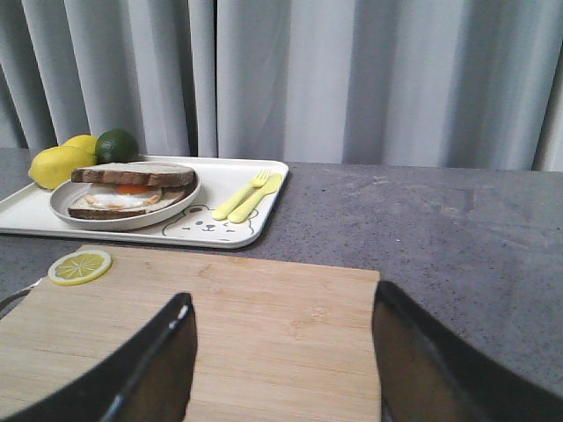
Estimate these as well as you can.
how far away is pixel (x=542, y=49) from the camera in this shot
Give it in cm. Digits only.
61.5
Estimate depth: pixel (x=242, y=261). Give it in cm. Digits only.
44.7
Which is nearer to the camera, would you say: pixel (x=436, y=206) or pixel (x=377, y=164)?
pixel (x=436, y=206)
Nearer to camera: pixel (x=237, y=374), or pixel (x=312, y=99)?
pixel (x=237, y=374)
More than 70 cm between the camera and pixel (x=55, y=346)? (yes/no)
No.
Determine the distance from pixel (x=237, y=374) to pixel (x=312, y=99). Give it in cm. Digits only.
52.9
